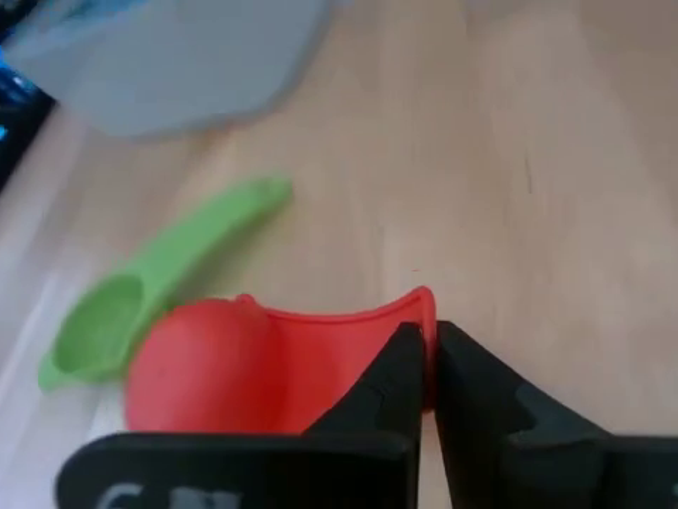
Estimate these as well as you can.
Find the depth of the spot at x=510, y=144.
Approximately 16.9 cm

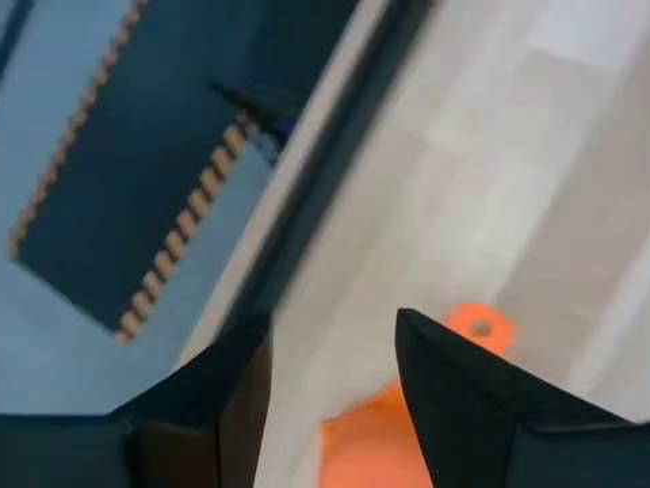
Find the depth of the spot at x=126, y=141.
Approximately 113.5 cm

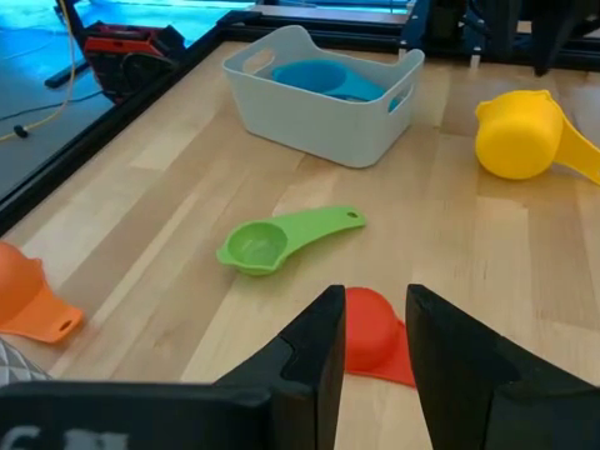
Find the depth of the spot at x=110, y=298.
Approximately 34.3 cm

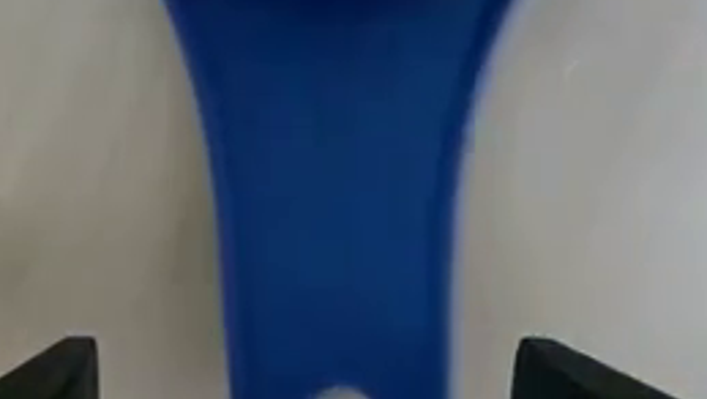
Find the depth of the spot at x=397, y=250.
Approximately 12.2 cm

